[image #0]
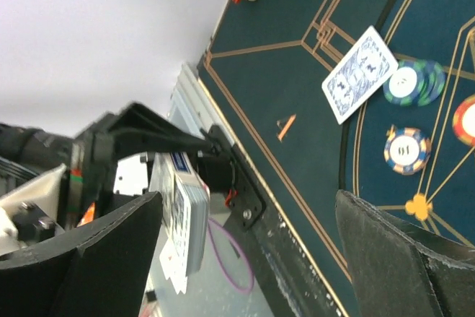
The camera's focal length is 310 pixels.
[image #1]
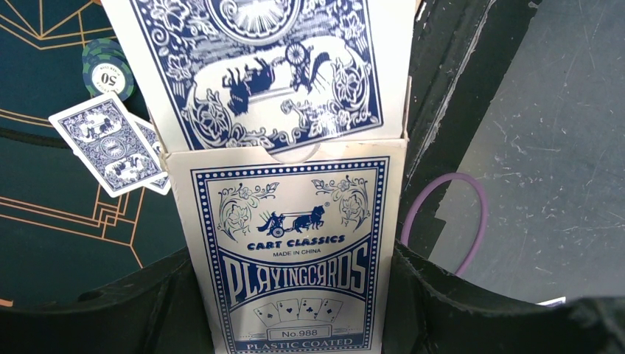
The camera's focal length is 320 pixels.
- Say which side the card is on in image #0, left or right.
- Right
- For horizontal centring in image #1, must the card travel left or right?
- Right
